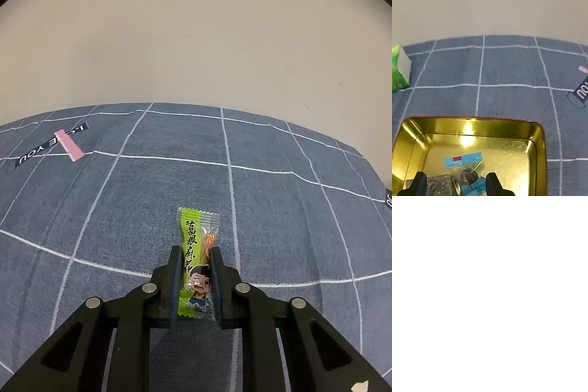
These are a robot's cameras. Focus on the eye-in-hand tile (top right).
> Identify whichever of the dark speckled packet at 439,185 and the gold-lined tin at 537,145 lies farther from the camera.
the gold-lined tin
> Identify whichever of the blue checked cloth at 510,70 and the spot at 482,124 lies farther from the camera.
the blue checked cloth at 510,70
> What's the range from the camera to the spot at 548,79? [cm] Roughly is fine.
28cm
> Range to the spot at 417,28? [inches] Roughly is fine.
15in
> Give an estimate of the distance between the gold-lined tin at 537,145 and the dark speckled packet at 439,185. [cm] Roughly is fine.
13cm
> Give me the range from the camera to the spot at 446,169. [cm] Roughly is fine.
18cm
